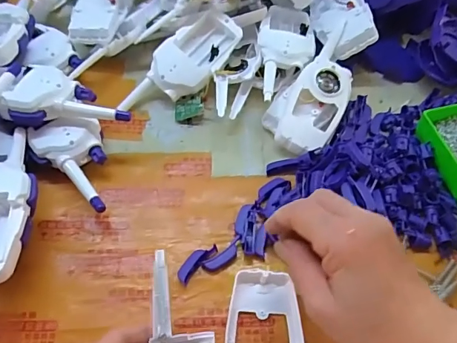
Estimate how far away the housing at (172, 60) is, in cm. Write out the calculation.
Endpoints: (223, 13), (126, 110)
Actual size ≈ 15.0 cm
Size in the image = √((223 − 126)² + (110 − 13)²) = 137 px
Focal length ≈ 430 px
Distance from the camera = focal length × actual size ÷ size in the image = 430 × 15.0 ÷ 137 = 47.1 cm
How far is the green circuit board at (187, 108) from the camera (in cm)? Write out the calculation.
Endpoints: (188, 95), (188, 122)
Actual size ≈ 2.9 cm
Size in the image = 122 − 95 = 27 px
Distance from the camera = focal length × actual size ÷ size in the image = 430 × 2.9 ÷ 27 = 46.2 cm
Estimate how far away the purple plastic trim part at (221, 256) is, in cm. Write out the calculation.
Endpoints: (203, 268), (240, 240)
Actual size ≈ 4.1 cm
Size in the image = √((240 − 203)² + (268 − 240)²) = 46 px
Distance from the camera = focal length × actual size ÷ size in the image = 430 × 4.1 ÷ 46 = 38.3 cm
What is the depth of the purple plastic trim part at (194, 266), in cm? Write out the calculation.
Endpoints: (215, 244), (179, 281)
Actual size ≈ 4.4 cm
Size in the image = √((215 − 179)² + (281 − 244)²) = 52 px
Distance from the camera = focal length × actual size ÷ size in the image = 430 × 4.4 ÷ 52 = 36.4 cm
